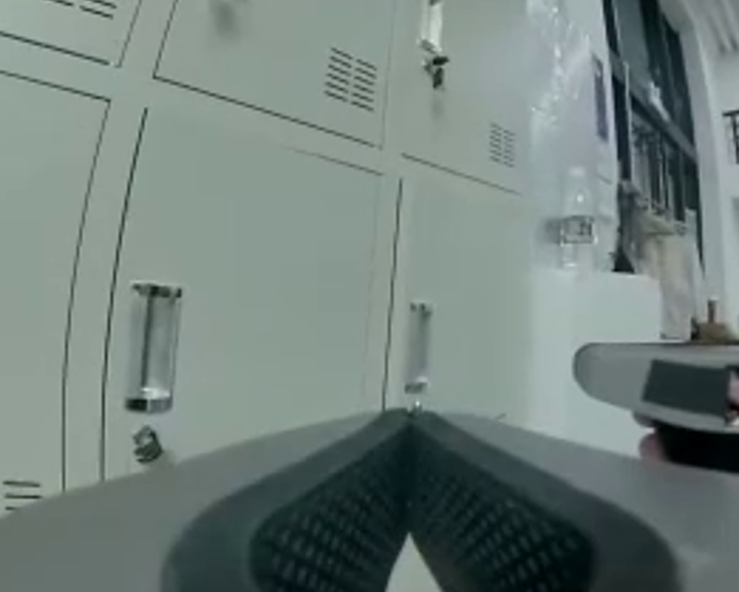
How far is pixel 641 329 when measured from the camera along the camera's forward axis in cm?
85.8

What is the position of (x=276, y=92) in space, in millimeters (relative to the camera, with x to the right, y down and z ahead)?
(-99, -204, 398)

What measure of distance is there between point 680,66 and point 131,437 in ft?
20.73

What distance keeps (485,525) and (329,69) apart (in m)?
0.46

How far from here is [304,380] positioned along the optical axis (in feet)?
1.45

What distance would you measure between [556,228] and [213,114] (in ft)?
2.37

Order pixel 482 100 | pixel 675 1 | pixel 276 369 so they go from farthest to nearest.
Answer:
pixel 675 1 → pixel 482 100 → pixel 276 369

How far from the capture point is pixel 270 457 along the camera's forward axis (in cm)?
9.3

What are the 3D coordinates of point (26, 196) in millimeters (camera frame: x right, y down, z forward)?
(-269, -65, 284)

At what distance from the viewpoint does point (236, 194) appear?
38.5 centimetres

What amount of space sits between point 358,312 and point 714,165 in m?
5.66

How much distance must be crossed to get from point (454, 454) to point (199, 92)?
38.3 centimetres

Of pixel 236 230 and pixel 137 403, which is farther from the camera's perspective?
pixel 236 230

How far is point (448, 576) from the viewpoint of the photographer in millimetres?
99

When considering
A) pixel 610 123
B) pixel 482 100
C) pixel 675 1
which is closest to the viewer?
pixel 482 100

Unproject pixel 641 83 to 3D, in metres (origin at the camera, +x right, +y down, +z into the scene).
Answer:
(2.325, -1.729, 2.910)

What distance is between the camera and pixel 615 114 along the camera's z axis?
103.74 inches

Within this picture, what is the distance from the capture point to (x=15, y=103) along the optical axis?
0.27 m

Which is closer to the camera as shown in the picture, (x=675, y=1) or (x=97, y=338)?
(x=97, y=338)

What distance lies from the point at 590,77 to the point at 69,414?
123.6cm

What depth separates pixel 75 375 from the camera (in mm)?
319

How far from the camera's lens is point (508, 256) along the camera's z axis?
634 mm

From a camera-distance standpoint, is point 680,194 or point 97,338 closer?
point 97,338
